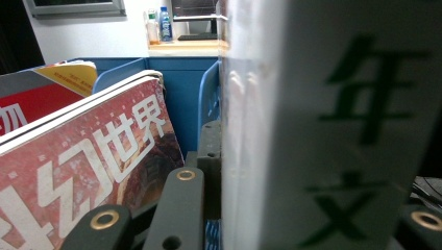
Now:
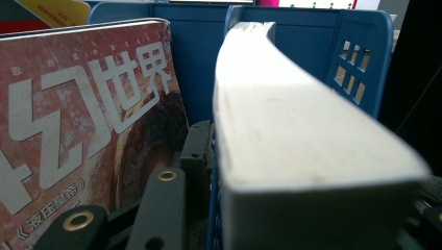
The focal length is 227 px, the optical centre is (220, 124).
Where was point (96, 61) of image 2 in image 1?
[99, 131]
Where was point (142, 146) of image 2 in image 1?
[140, 188]
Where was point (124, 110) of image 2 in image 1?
[123, 162]
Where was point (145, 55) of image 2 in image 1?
[140, 110]
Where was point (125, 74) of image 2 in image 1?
[123, 132]
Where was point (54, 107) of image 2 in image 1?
[68, 176]
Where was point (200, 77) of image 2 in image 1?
[192, 116]
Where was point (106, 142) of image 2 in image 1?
[109, 192]
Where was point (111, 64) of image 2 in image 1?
[111, 128]
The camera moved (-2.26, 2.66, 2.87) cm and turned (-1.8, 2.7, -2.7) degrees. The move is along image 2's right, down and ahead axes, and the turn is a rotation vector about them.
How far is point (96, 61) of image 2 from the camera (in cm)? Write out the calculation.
In image 1: (99, 131)
Lens distortion: small
Without the rotation = (99, 131) rotated by (1.8, -2.7, 2.7) degrees = (85, 118)
Disparity in y = 118 − 61 = 57 px
Pixels from centre = 118 − 124 = -6 px
Depth = (focal length × move down − pixels from centre × move ahead) ÷ disparity = (227 × 2.66 − (-6) × 2.87) ÷ 57 = (603.82 − (-17.22)) ÷ 57 = 621.04 ÷ 57 = 10.9 cm
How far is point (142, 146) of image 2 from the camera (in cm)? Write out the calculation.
In image 1: (140, 188)
Lens distortion: small
Without the rotation = (140, 188) rotated by (1.8, -2.7, 2.7) degrees = (126, 177)
Disparity in y = 177 − 146 = 31 px
Pixels from centre = 177 − 124 = 53 px
Depth = (focal length × move down − pixels from centre × move ahead) ÷ disparity = (227 × 2.66 − 53 × 2.87) ÷ 31 = (603.82 − 152.11) ÷ 31 = 451.71 ÷ 31 = 14.6 cm
